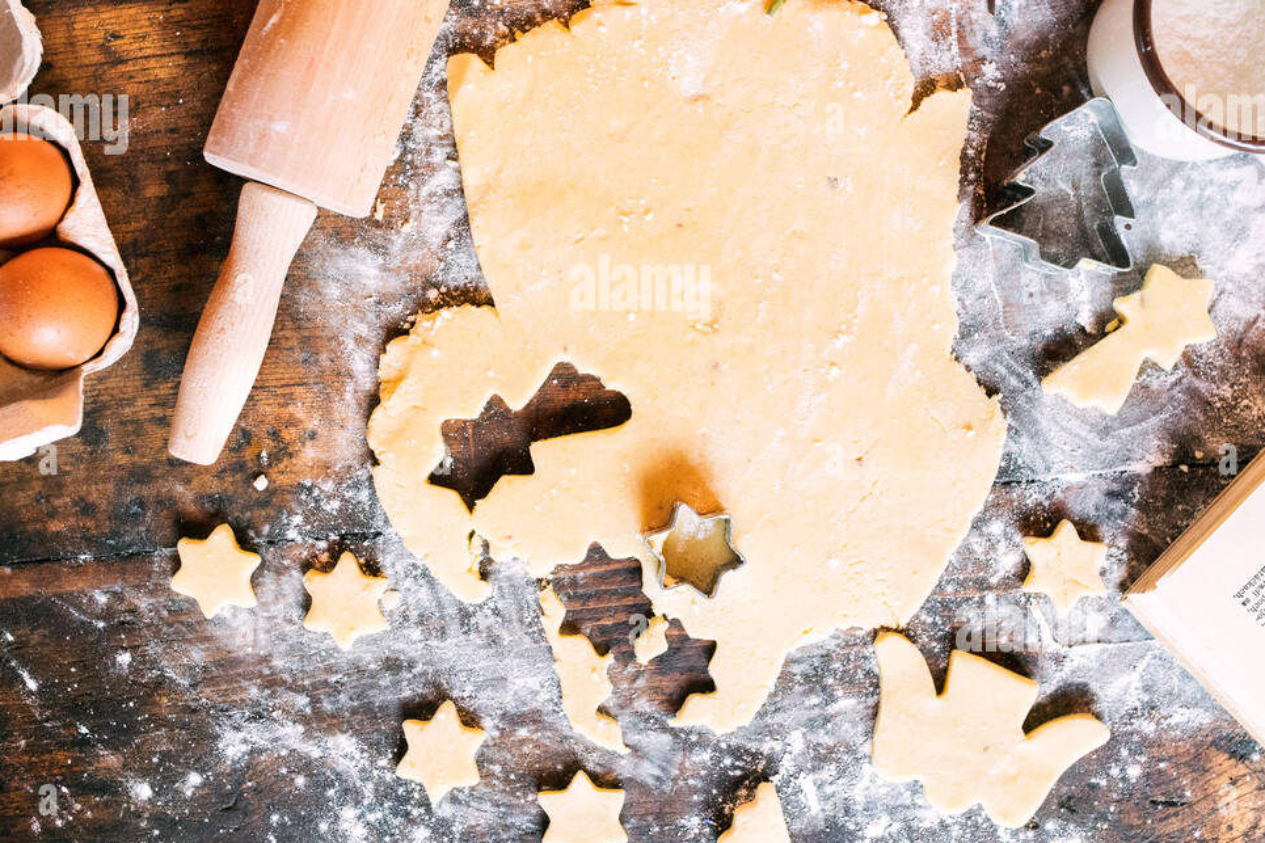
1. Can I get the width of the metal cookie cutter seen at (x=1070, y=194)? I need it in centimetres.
roughly 4.8 centimetres
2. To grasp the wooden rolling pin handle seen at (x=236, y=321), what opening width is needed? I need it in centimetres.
roughly 2.3 centimetres
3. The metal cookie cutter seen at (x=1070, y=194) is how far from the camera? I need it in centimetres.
roughly 43.1 centimetres
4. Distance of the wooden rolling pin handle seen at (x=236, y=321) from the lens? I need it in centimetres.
roughly 38.9 centimetres
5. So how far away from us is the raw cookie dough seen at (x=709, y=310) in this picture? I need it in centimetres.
roughly 43.4 centimetres
